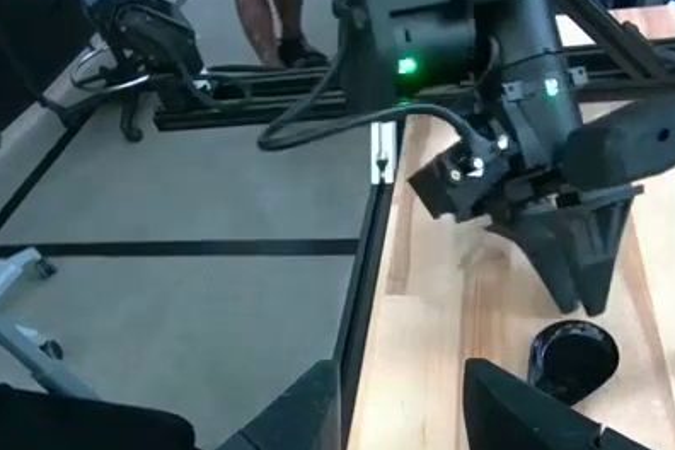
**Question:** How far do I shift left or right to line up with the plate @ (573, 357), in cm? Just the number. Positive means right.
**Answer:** 11.2

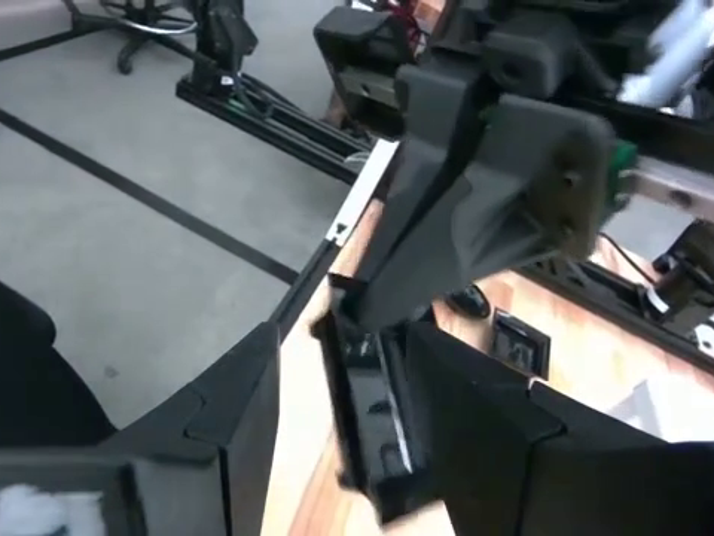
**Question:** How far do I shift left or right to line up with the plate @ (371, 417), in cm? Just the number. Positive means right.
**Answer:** 0.5

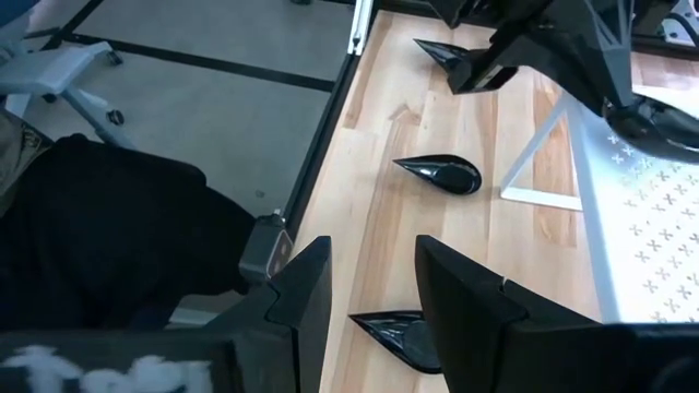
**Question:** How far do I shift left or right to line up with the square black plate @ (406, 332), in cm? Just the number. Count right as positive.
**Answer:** 3.7

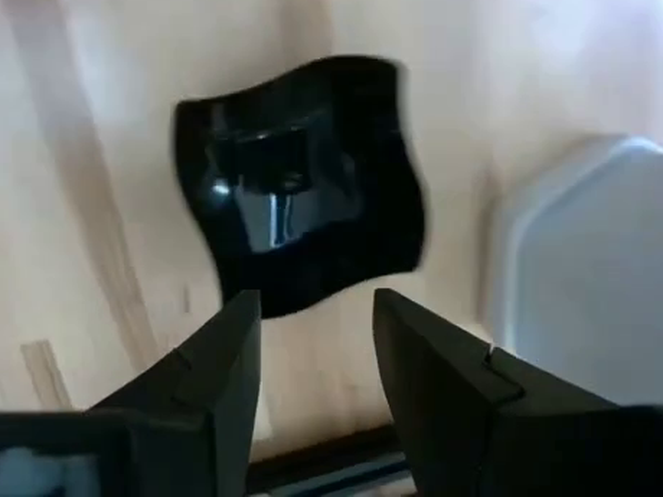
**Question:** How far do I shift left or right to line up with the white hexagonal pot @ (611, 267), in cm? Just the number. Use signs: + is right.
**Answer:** 10.9

